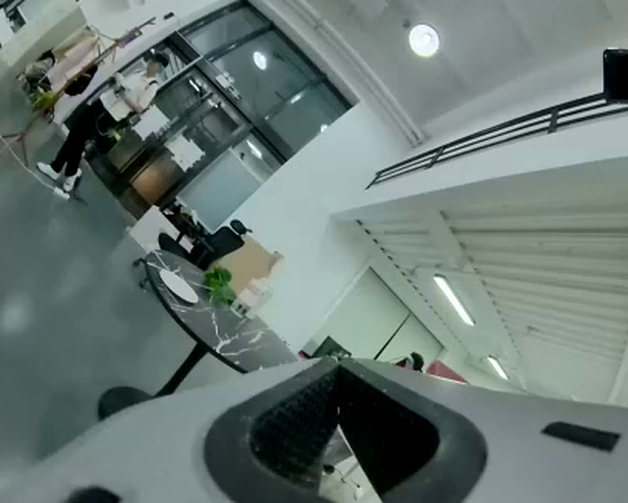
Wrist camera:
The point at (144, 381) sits 121 cm from the camera.
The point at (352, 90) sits 409 cm from the camera.
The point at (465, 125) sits 323 cm from the camera.
